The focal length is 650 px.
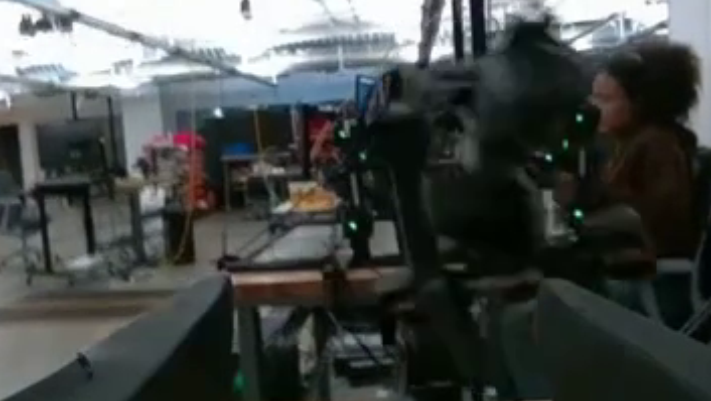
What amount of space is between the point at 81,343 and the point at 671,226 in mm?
3328

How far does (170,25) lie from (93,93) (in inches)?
33.87

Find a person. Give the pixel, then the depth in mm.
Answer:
(657, 172), 1845 mm

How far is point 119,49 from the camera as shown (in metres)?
5.355

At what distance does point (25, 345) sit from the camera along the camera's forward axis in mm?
3886

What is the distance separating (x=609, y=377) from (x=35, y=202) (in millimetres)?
5938

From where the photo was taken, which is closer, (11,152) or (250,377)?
(250,377)

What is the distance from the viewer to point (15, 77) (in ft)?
17.493

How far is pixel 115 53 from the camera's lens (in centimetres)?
536.3

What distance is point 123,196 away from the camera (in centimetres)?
542.4

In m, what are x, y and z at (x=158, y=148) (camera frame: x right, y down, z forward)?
(-1.653, -0.437, 5.407)

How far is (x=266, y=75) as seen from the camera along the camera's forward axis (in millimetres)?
5368

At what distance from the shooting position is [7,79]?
17.450 feet

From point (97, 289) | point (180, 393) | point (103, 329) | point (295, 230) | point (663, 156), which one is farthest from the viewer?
point (97, 289)

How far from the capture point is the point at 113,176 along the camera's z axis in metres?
5.397

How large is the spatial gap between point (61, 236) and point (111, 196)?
571mm

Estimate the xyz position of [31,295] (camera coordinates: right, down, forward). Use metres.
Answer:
(-2.539, 0.741, 5.019)

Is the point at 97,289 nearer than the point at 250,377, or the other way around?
the point at 250,377
